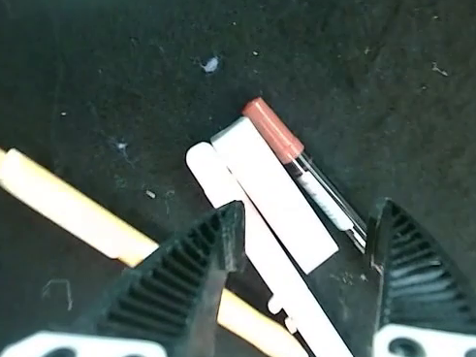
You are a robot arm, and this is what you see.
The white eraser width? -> 0.7 inches
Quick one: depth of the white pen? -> 6.8 inches
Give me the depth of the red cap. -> 6.8 inches
